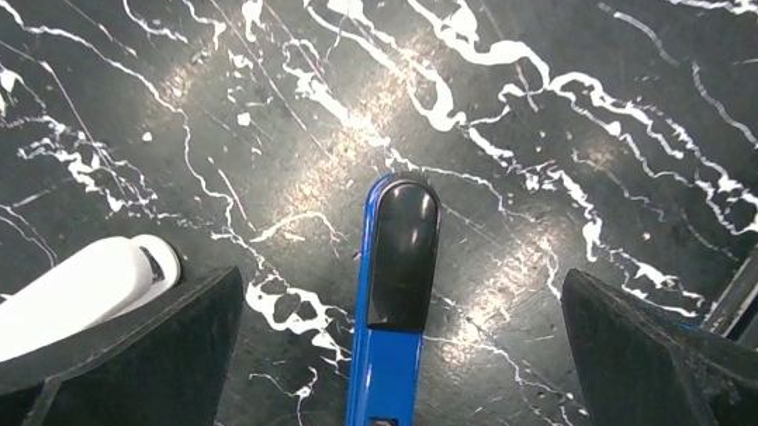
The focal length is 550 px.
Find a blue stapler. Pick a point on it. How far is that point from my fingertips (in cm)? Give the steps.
Where the fingertips would meet: pixel (401, 282), depth ≈ 14.9 cm
Blue stapler: pixel (401, 204), depth ≈ 22.3 cm
Forward = object depth - fingertip depth = 22.3 - 14.9 = 7.4 cm
Right of the fingertips ≈ -0.1 cm
Down from the fingertips ≈ -2.3 cm
Distance = √(forward² + right² + down²) = √(7.4² + (-0.1)² + (-2.3)²) = 7.7 cm
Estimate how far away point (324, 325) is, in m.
0.28
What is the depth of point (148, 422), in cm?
9.8
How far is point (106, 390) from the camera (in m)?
0.08
